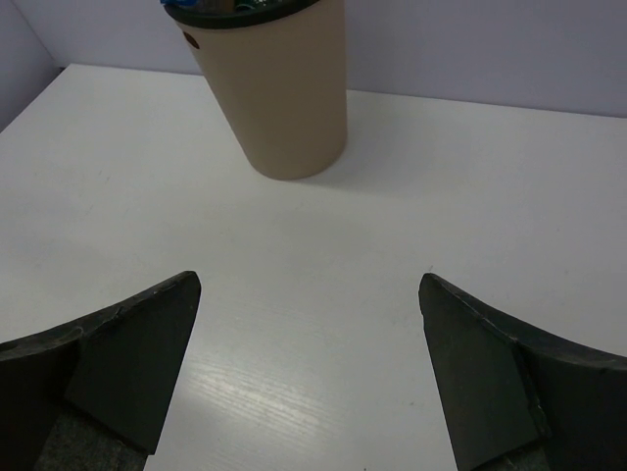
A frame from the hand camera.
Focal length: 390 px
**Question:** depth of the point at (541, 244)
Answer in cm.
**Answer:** 45.0

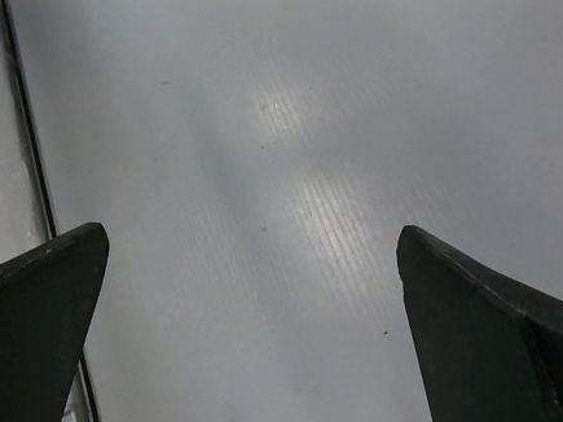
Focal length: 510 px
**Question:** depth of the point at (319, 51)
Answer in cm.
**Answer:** 37.4

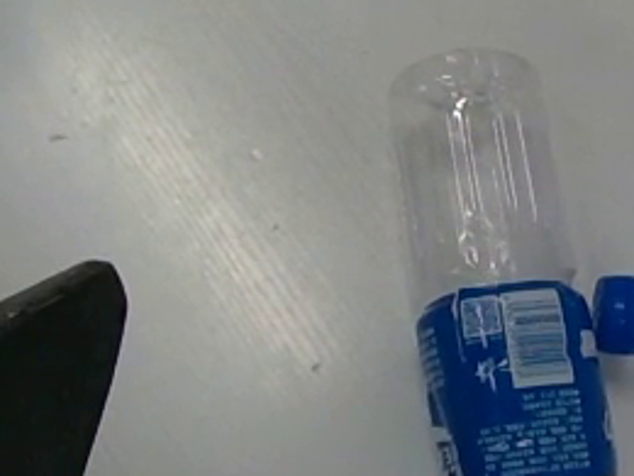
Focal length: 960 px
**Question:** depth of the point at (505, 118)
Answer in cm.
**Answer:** 37.9

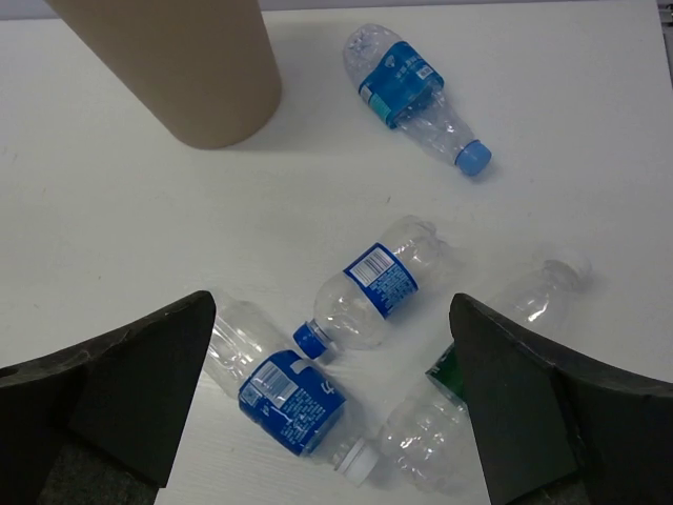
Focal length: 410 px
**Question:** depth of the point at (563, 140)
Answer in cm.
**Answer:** 43.3

